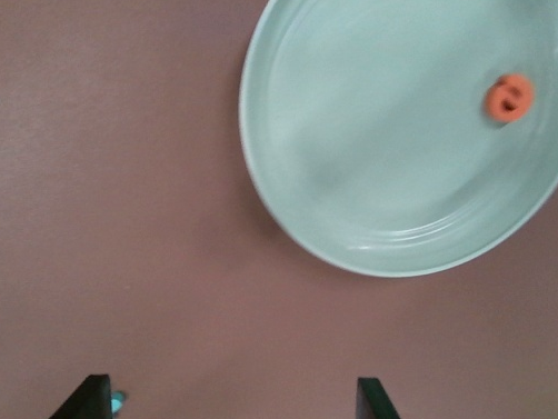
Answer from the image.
What move in the gripper's own frame would carry the fingertips to the plate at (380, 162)? A rough figure will do. Spell it out.
Three inches to the right; four inches up; four inches forward.
